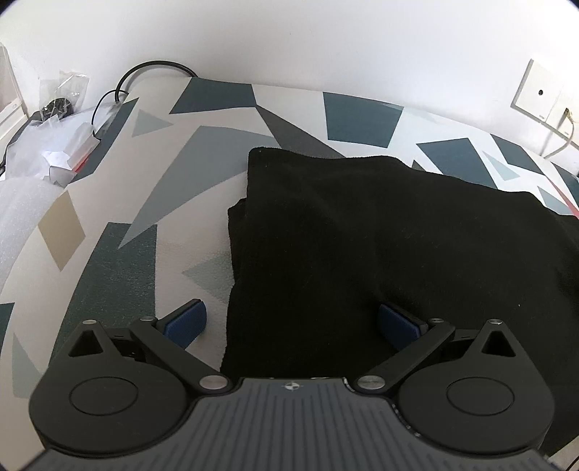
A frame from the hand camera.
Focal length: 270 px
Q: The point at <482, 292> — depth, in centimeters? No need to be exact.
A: 16 cm
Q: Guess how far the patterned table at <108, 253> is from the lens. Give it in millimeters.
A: 179 mm
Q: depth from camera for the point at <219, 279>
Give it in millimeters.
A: 168 mm
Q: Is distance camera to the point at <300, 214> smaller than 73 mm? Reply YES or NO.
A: NO
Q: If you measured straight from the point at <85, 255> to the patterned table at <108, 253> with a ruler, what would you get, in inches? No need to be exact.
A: 1 in
